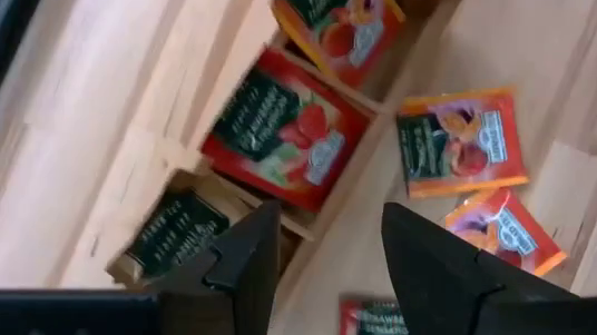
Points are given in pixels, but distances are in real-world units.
Between the point at <166, 165> and the point at <375, 157>, the distance is 6 inches.
The camera is separated from the point at <142, 52> by 10 inches.
The point at <7, 41> sits 10 inches from the camera.
The distance between the lens and the point at <90, 88> is 10 inches.
In this image, the depth of the point at <262, 124> is roughly 8 inches.
In camera coordinates, the point at <166, 165> has a depth of 10 inches.
Looking through the camera, the point at <375, 157> is about 9 inches away.
